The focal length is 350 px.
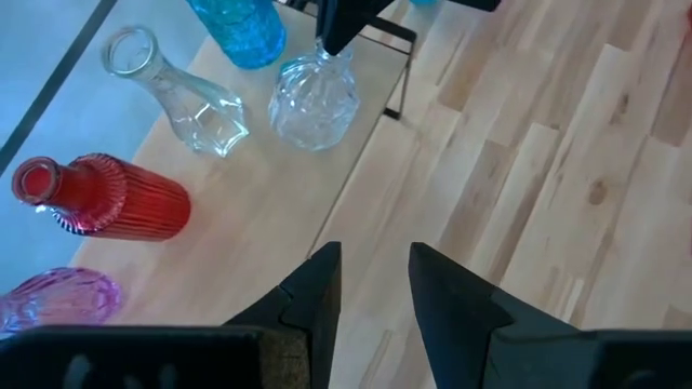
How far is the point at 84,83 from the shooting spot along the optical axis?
1.48 m

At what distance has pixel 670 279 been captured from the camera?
415mm

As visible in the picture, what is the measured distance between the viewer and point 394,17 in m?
0.51

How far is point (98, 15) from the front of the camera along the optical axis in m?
1.54

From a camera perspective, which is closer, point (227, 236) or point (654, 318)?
point (227, 236)

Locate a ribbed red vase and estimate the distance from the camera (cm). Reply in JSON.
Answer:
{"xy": [108, 200], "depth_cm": 23.4}

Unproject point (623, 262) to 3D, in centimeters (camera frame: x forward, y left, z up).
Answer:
(42.2, -33.5, -7.8)

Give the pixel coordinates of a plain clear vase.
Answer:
(185, 92)

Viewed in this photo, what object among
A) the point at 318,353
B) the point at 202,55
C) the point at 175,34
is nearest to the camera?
the point at 318,353

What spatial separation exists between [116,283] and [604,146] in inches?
22.70

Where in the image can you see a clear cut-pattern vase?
(314,97)

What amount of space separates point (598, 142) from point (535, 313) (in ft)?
1.62

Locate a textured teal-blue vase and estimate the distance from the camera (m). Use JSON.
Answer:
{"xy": [243, 26], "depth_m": 0.287}

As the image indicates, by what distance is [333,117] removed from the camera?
26.3 centimetres

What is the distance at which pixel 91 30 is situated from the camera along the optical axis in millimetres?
1532

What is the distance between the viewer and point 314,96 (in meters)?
0.26

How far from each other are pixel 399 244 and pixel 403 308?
3.10 inches

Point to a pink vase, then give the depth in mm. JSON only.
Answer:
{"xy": [54, 300], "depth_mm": 251}

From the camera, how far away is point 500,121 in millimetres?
467

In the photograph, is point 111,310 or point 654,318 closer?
point 111,310

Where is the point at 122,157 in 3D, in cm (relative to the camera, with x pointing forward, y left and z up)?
(140.4, 91.1, 16.4)

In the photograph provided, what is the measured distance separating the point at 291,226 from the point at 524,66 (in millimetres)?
395
